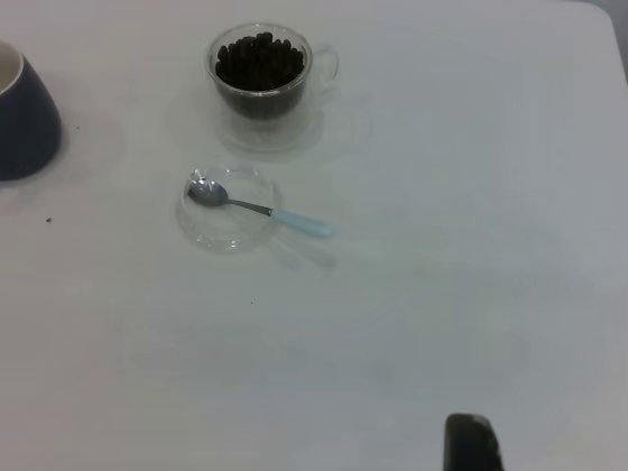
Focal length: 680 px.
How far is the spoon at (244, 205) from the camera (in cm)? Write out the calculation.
Actual size ~ 12.1 cm
Edge pixels: (191, 184), (322, 237)
Size in pixels = sqrt((322 - 191)**2 + (237 - 184)**2) = 141 px
Distance from the camera = focal length * actual size / size in pixels = 680 * 12.1 / 141 = 58.4 cm
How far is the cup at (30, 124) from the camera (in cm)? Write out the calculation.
Actual size ~ 8.9 cm
Edge pixels: (30, 64), (30, 174)
Size in pixels = 174 - 64 = 110 px
Distance from the camera = focal length * actual size / size in pixels = 680 * 8.9 / 110 = 55.0 cm
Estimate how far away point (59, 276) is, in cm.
53.1
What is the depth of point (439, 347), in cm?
51.0
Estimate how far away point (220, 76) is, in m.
0.56
